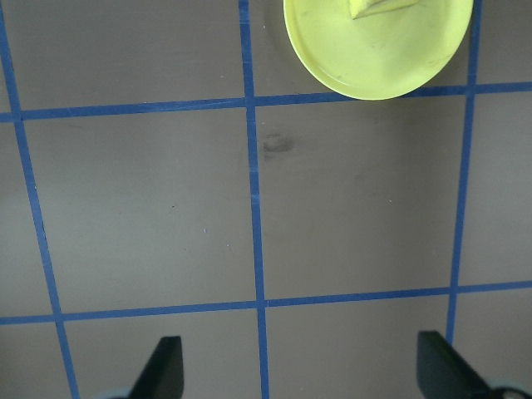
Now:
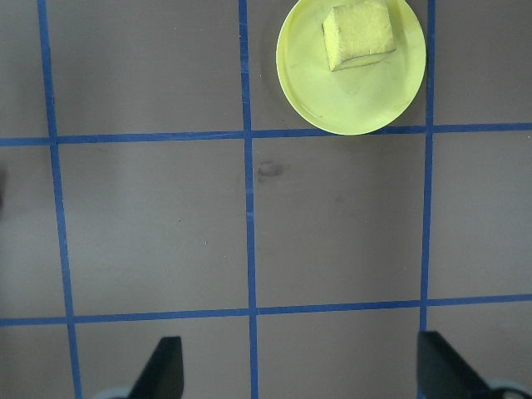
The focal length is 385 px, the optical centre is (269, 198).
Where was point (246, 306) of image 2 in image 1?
[253, 298]
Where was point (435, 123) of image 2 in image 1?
[478, 82]
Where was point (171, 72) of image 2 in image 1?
[153, 26]
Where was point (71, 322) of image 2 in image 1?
[59, 320]
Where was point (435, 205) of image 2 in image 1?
[473, 181]
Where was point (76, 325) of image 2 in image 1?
[65, 323]
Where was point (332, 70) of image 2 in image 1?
[353, 17]
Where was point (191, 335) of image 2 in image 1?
[194, 331]
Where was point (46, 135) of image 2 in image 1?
[8, 110]
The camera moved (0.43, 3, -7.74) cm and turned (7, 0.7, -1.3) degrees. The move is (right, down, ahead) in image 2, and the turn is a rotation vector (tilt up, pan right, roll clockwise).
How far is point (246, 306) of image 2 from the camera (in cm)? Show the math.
Same point in image 1: (253, 298)
Lens distortion: small
Corrected for the turn = (253, 298) rotated by (-7, -0.7, 1.3) degrees = (245, 350)
Shift in y = 350 − 306 = 44 px
Pixels from centre = 350 − 198 = 152 px
Depth = (focal length × move down − pixels from centre × move ahead) ÷ shift = (385 × 3 − 152 × (-7.74)) ÷ 44 = (1155 − (-1176.48)) ÷ 44 = 2331.48 ÷ 44 = 53.0 cm
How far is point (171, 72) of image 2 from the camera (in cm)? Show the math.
Same point in image 1: (153, 26)
Lens distortion: small
Corrected for the turn = (153, 26) rotated by (-7, -0.7, 1.3) degrees = (156, 77)
Shift in x = 156 − 171 = -15 px
Pixels from centre = 156 − 269 = -113 px
Depth = (focal length × move right − pixels from centre × move ahead) ÷ shift = (385 × 0.43 − (-113) × (-7.74)) ÷ (-15) = (165.55 − 874.62) ÷ (-15) = -709.07 ÷ (-15) = 47.3 cm
